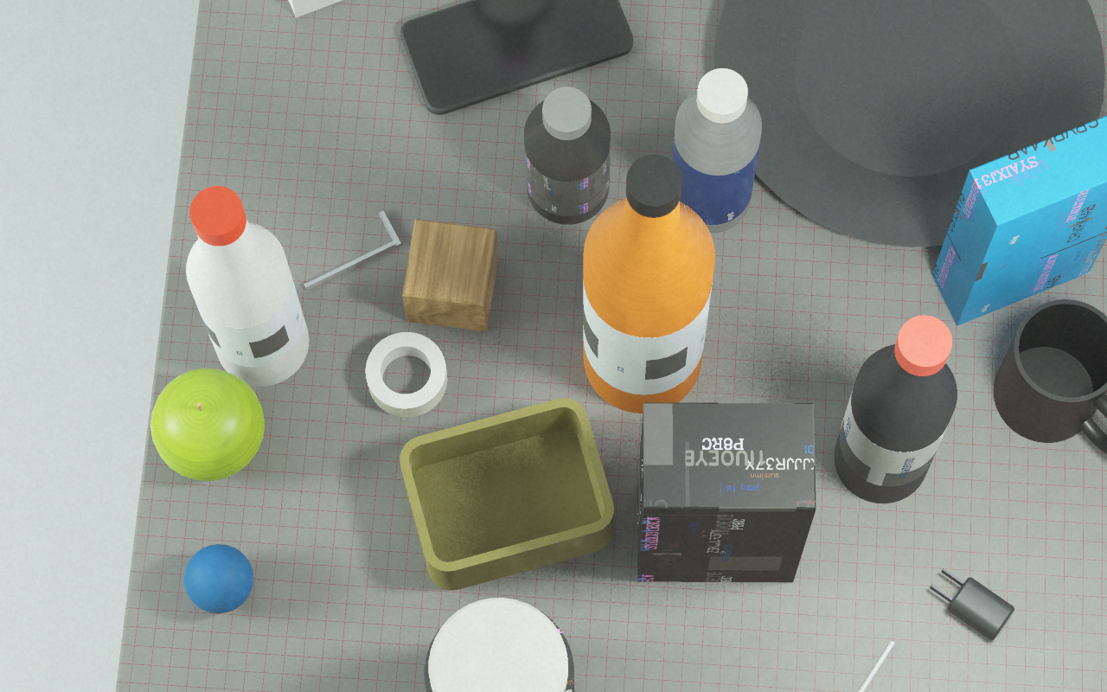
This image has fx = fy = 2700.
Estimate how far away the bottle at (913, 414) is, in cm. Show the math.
Real span ≈ 5.8 cm
Opposite edges: (853, 389), (946, 428)
Apparent span = √((946 - 853)² + (428 - 389)²) = 101 px
Depth = focal length × real span / apparent span = 2700 × 5.8 / 101 = 155.0 cm
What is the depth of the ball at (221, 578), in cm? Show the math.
Real span ≈ 4.2 cm
Opposite edges: (183, 578), (252, 578)
Apparent span = 252 - 183 = 69 px
Depth = focal length × real span / apparent span = 2700 × 4.2 / 69 = 164.3 cm
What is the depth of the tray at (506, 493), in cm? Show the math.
Real span ≈ 11.9 cm
Opposite edges: (415, 519), (602, 468)
Apparent span = √((602 - 415)² + (519 - 468)²) = 194 px
Depth = focal length × real span / apparent span = 2700 × 11.9 / 194 = 165.6 cm
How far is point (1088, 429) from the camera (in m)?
1.69
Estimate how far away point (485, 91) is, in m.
1.78
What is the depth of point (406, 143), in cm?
177.9
